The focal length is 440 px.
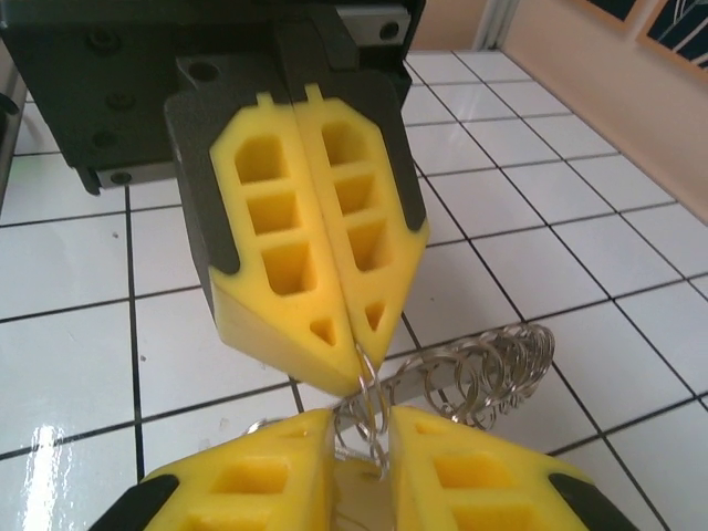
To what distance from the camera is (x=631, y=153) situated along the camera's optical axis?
600 mm

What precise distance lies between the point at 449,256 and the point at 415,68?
1.281 ft

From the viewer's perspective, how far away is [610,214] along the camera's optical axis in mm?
486

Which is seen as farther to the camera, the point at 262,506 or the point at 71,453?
the point at 71,453

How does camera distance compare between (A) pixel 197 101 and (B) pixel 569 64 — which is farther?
(B) pixel 569 64

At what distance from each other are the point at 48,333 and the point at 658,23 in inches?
29.03

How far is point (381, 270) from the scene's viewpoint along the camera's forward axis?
0.315 feet

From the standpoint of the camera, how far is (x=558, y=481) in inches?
2.40

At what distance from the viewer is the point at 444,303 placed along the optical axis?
1.209 feet

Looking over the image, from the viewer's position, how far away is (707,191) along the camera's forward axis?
52.4 cm

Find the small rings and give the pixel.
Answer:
(498,371)

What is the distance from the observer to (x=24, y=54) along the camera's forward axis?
85 millimetres

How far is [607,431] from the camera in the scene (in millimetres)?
312

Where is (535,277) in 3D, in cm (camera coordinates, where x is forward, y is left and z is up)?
(40.4, -16.9, -0.6)

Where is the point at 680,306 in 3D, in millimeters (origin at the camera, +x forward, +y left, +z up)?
(404, -306, -34)

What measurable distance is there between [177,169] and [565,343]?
35.1 centimetres

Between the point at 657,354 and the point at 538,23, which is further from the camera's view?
the point at 538,23

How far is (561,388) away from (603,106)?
1.624 feet
